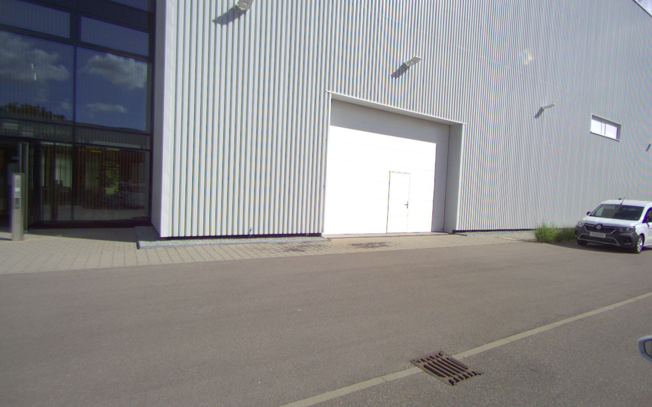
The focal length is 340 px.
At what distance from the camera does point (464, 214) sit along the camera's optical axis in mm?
14275

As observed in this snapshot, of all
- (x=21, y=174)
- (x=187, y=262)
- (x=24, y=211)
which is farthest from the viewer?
(x=24, y=211)

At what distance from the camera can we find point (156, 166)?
9.19 m

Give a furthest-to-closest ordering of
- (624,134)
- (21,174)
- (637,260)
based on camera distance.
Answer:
(624,134)
(637,260)
(21,174)

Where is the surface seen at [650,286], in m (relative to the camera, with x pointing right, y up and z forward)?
(6.55, -1.62, 6.72)

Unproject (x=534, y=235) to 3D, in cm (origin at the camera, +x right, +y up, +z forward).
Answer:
(812, -122, 1299)

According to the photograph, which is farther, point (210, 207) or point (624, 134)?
point (624, 134)

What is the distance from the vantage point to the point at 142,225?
1094 cm

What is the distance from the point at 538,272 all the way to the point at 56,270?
30.8ft

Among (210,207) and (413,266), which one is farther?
(210,207)

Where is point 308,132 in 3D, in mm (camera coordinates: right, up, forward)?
(-524, 2061, 10135)

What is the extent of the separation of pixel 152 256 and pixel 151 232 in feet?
10.9

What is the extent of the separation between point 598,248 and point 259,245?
1152cm

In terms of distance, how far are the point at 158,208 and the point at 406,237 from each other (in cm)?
771

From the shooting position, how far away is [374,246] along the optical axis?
9.35 meters

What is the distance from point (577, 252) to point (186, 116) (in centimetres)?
1212

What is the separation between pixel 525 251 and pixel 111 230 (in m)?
12.2

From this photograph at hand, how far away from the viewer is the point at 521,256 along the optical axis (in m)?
9.15

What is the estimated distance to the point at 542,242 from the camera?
12089mm

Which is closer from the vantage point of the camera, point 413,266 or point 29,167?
point 413,266

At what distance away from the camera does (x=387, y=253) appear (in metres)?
8.53

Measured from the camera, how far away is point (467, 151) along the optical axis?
1409 centimetres

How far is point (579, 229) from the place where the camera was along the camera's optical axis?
12253mm
